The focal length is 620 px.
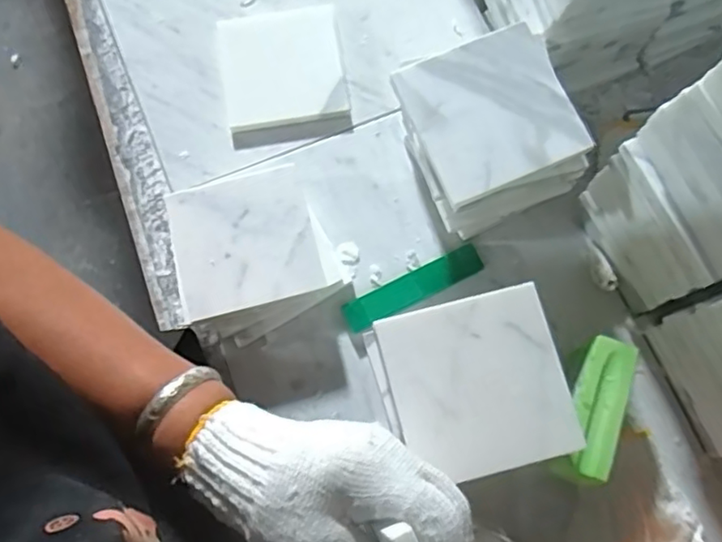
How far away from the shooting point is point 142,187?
1.749ft

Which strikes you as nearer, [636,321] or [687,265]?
[687,265]

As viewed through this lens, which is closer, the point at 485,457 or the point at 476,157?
the point at 485,457

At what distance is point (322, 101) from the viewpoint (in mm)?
526

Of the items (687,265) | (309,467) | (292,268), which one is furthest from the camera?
(292,268)

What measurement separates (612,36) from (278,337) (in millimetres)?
347

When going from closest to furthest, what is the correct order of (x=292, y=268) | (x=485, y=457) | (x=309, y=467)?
(x=309, y=467), (x=485, y=457), (x=292, y=268)

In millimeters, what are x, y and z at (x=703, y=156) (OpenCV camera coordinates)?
(188, -63, 341)

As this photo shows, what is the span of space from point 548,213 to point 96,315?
0.346 m

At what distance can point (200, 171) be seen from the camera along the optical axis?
525 mm

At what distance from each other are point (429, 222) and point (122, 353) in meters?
0.268

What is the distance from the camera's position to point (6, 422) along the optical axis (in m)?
0.237

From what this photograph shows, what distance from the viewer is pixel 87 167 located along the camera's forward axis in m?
1.341

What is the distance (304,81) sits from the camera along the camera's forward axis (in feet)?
1.727

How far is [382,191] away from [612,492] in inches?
11.20

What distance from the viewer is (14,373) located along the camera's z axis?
251 millimetres

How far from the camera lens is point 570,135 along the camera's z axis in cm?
40.4

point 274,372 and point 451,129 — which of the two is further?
point 274,372

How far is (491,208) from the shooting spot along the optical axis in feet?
1.549

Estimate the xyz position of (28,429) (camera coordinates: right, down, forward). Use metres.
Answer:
(-0.131, 0.063, 0.246)

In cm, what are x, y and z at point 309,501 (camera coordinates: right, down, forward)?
(-2.3, 10.2, 27.5)

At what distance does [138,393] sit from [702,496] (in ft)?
1.295

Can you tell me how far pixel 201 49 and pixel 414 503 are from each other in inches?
17.26
